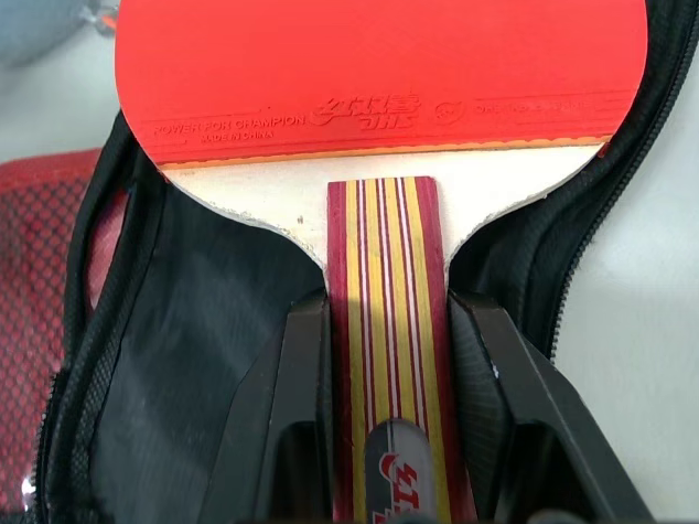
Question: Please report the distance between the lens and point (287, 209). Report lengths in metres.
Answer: 0.105 metres

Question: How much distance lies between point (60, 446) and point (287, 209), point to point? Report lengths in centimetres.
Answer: 10.1 centimetres

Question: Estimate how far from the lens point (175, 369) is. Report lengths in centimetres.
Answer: 12.8 centimetres

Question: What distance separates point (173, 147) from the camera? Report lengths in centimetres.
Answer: 11.1 centimetres

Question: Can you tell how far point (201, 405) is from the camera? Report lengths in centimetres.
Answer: 12.4 centimetres

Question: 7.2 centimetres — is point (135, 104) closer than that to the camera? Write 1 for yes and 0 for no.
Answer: 0

